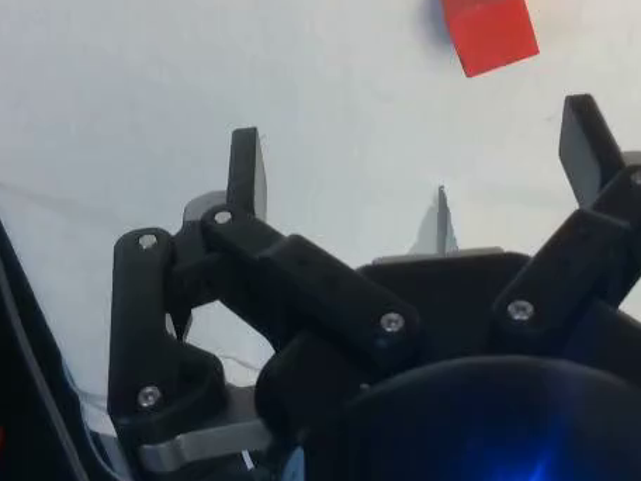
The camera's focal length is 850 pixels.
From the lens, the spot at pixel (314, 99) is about 64.9 centimetres away.
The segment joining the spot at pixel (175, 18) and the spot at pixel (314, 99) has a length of 11.8 centimetres.
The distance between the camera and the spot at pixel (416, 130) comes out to 66.7 centimetres.
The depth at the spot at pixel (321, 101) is 65.0 centimetres.
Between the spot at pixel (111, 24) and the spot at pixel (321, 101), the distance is 16.2 centimetres.
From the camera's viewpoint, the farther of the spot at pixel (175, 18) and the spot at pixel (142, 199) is the spot at pixel (142, 199).
